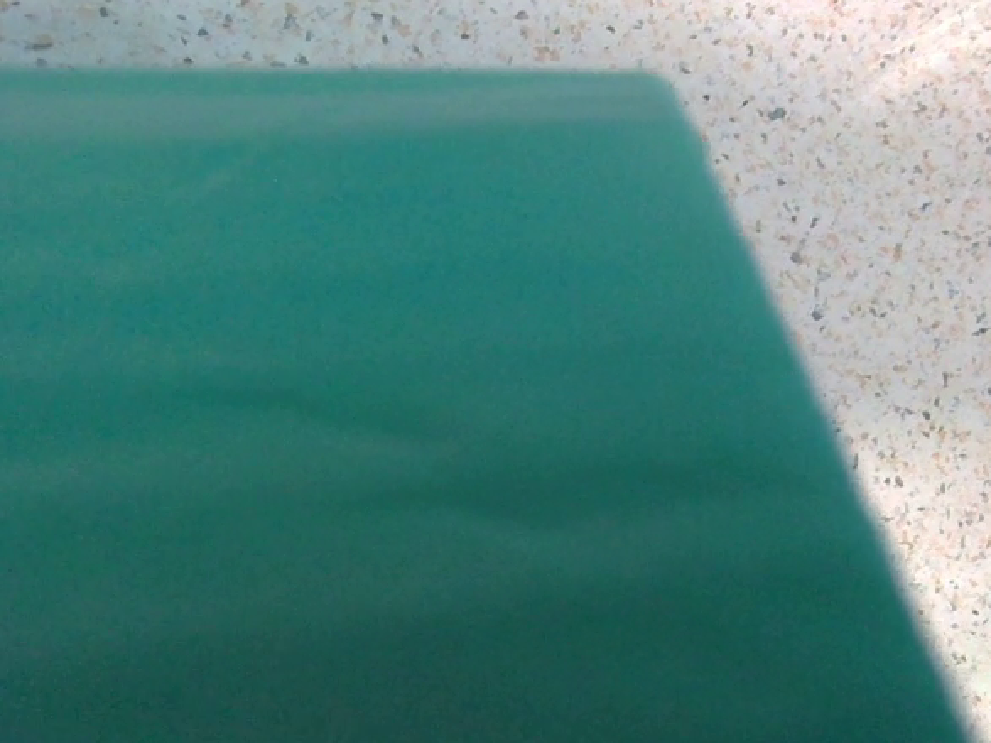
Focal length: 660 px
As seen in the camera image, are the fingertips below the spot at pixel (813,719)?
No
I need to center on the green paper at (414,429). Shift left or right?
Left
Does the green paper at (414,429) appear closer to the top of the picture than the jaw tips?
Yes
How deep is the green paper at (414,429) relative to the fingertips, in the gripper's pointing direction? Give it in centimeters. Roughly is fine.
Around 5 centimeters
